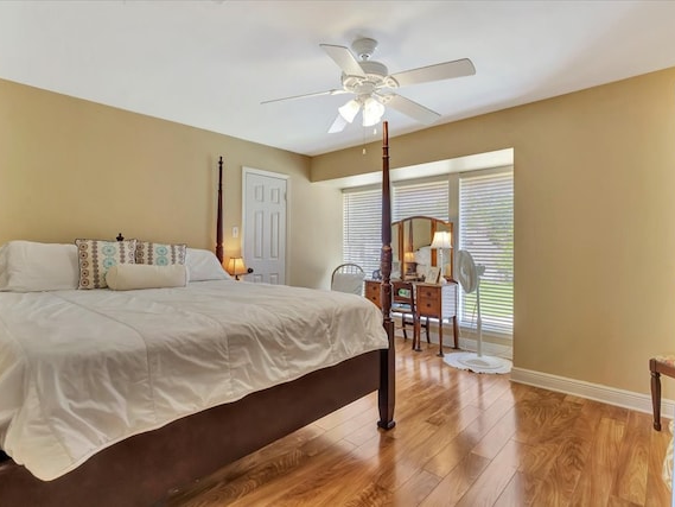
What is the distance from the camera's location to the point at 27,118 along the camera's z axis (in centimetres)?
274

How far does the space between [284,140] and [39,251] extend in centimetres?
262

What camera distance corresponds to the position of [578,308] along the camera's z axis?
2.87 m

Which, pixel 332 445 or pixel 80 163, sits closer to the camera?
pixel 332 445

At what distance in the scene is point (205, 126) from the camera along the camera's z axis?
3718 millimetres

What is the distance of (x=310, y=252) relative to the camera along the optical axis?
498 cm

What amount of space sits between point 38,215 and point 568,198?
4226mm

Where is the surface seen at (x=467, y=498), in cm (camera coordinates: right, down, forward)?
(58, 109, 163)

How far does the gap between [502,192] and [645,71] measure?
1520 mm

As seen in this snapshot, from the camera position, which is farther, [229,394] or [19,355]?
[229,394]

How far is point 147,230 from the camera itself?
3.41 m

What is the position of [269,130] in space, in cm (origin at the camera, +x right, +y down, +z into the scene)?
(-73, -132, 382)

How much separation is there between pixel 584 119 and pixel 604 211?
2.40 feet

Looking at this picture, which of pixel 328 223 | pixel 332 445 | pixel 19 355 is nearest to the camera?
pixel 19 355

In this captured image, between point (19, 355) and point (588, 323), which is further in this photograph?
point (588, 323)

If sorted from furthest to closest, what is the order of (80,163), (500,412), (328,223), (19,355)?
(328,223)
(80,163)
(500,412)
(19,355)

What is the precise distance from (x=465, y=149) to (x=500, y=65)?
104 centimetres

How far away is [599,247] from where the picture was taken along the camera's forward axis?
9.11ft

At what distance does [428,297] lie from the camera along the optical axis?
3936mm

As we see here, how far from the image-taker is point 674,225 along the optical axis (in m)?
2.48

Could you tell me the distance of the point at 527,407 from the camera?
2575 millimetres

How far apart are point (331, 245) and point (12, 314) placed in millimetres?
3992

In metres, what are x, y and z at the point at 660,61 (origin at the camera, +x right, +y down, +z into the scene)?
(2.11, -1.26, 2.43)
